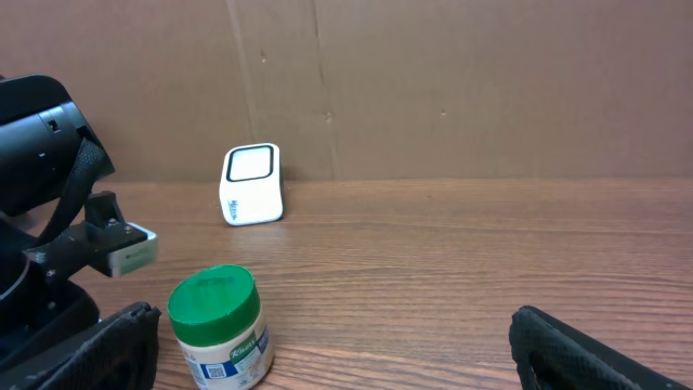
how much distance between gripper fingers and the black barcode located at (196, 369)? 21.9 centimetres.
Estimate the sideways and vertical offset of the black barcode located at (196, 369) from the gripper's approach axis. 11.0 centimetres to the left; 15.5 centimetres down.
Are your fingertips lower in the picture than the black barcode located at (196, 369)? No.
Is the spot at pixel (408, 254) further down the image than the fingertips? No.
